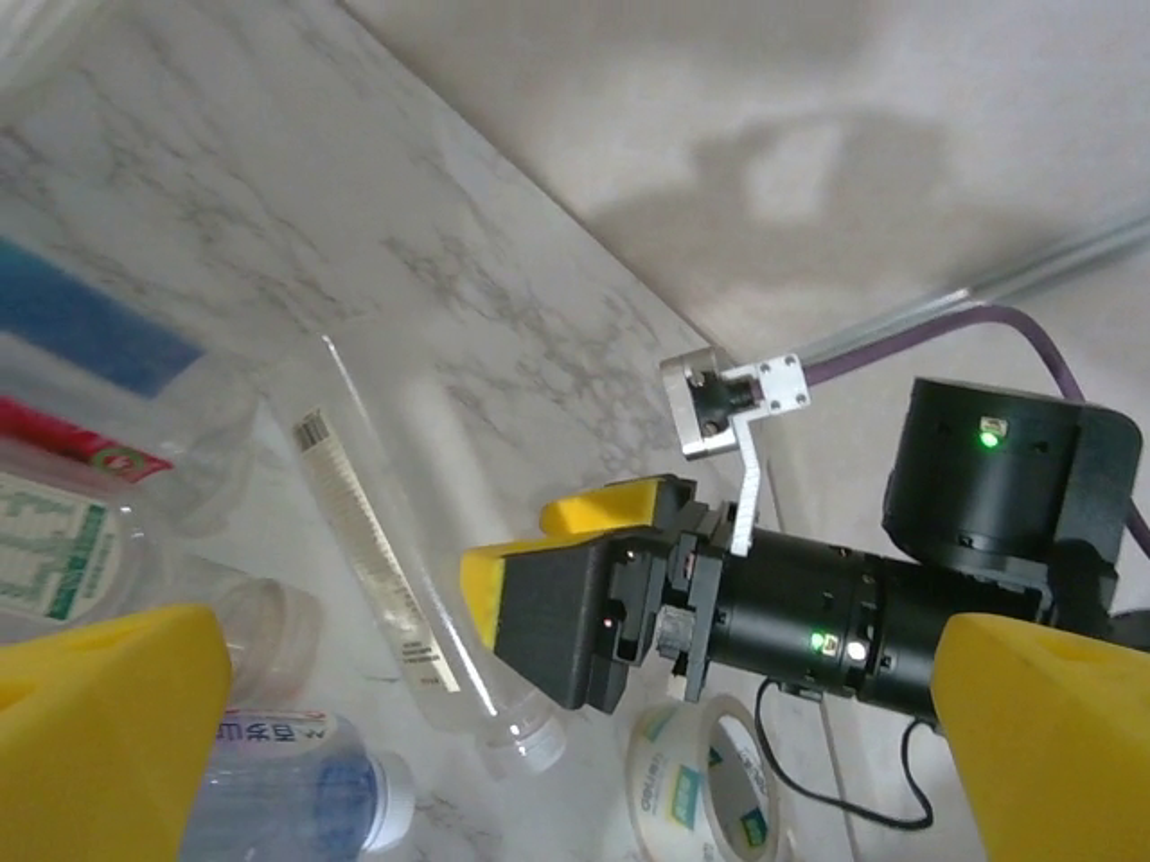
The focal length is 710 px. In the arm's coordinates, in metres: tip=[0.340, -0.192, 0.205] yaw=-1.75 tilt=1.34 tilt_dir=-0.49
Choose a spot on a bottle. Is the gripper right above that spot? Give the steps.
Bottle: at (293, 791)
Where the gripper would land: (6, 800)
Gap right in the picture ≈ 0.051 m
Gap up in the picture ≈ 0.005 m
Picture right, in the arm's axes = (cos(yaw), sin(yaw)) = (cos(-1.75), sin(-1.75)) = (-0.178, -0.984)
Picture up, in the arm's axes = (-sin(yaw), cos(yaw)) = (0.984, -0.178)
Move = gap right × picture right + gap up × picture up = 0.051 × (-0.178, -0.984) + 0.005 × (0.984, -0.178) = (-0.004, -0.051) m
Target = tip + move = (0.340, -0.192) + (-0.004, -0.051) = (0.336, -0.243) m
Distance to move = √((-0.004)² + (-0.051)²) = 0.051 m
Lined up (within 0.02 m)? 0.051 ≥ 0.02, so no
